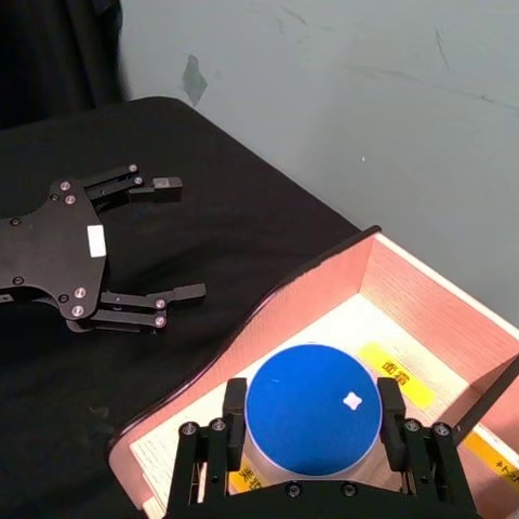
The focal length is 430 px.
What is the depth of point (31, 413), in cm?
30.5
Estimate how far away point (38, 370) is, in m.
0.329
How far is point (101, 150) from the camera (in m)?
0.565
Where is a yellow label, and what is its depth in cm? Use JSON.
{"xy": [373, 354], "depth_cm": 26.4}
